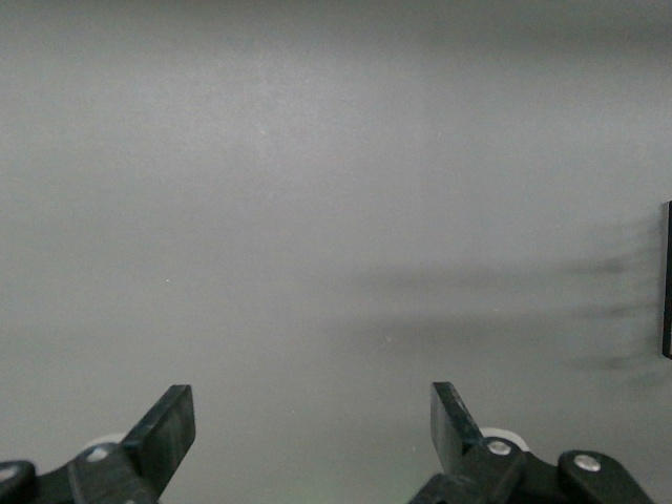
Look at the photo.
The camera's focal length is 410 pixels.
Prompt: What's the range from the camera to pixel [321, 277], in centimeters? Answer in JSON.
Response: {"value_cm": 57.2}

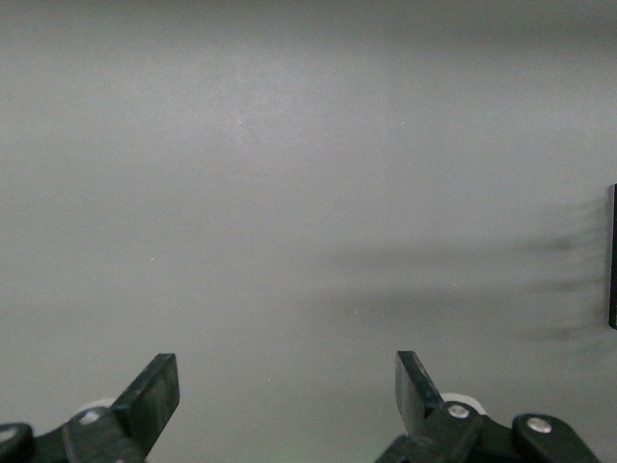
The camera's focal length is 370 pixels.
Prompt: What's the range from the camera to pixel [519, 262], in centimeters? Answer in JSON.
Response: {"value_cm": 56.3}

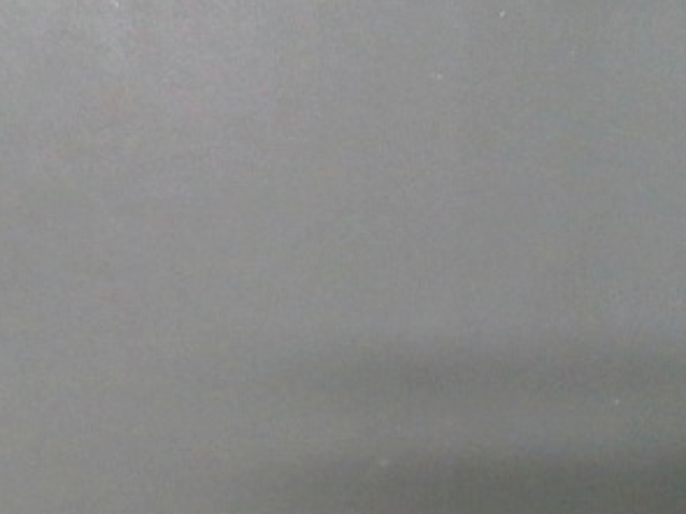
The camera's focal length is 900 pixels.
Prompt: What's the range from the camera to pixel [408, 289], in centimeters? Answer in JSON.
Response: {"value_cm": 58.0}

